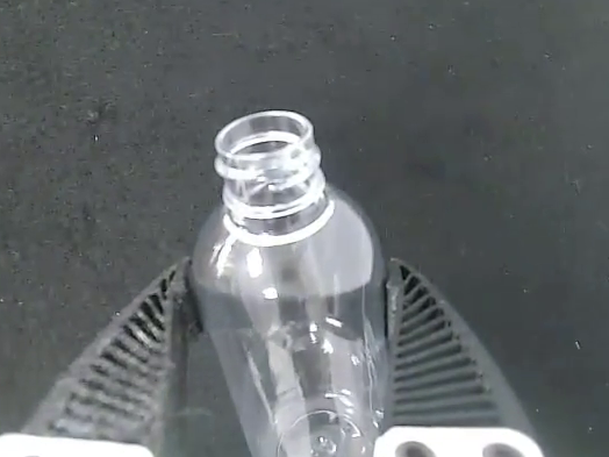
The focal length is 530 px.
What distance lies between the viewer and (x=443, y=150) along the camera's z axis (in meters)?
0.237

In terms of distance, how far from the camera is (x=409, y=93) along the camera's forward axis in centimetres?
24.1

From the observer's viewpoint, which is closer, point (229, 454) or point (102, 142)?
point (229, 454)

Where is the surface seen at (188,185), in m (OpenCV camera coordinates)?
(-0.051, -0.019, 0.231)

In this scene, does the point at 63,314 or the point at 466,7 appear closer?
the point at 63,314

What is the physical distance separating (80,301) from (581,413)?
211mm

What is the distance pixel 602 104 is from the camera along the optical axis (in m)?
0.242

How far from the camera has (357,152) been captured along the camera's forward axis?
0.236 metres

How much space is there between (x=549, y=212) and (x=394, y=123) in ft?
0.253

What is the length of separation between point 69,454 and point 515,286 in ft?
0.636

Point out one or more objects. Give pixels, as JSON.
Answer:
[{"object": "clear bottle", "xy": [286, 301]}]

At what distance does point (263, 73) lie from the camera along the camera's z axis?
9.50 inches

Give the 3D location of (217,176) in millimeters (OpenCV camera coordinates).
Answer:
(-38, -23, 232)

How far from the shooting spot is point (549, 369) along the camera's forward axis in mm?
222

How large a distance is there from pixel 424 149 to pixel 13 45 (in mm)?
196

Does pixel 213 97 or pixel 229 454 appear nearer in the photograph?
pixel 229 454

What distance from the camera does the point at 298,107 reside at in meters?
0.239

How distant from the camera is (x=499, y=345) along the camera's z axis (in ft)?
0.731
